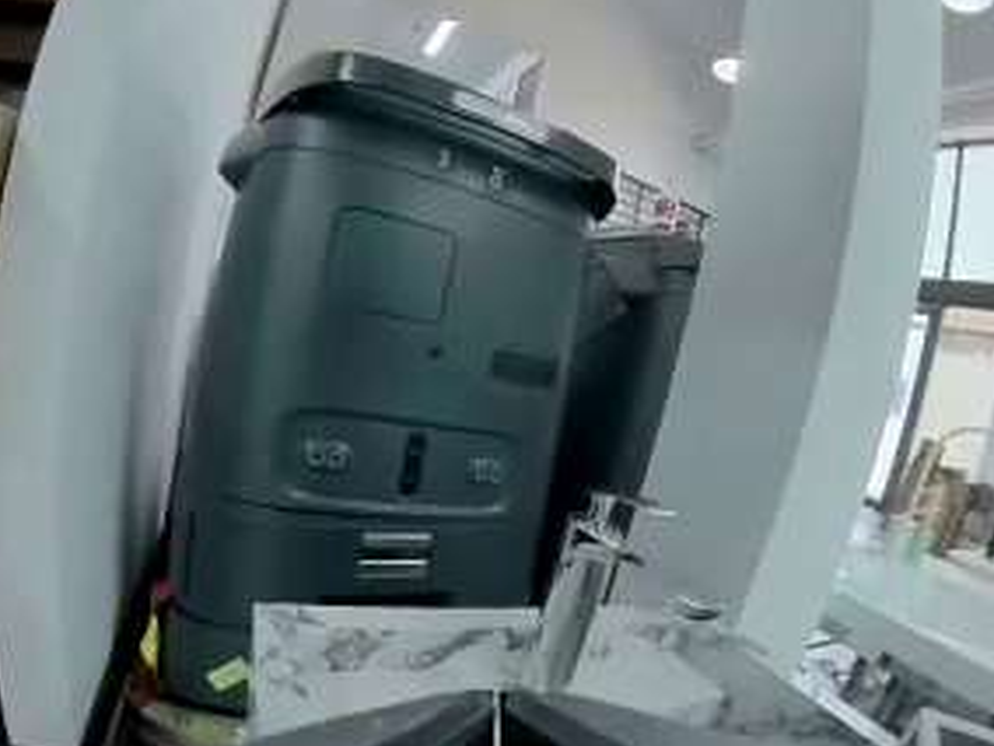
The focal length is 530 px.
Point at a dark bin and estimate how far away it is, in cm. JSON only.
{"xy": [390, 408], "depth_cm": 67.1}
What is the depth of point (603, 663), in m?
0.461
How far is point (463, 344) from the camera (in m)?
0.698
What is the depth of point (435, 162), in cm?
62.1
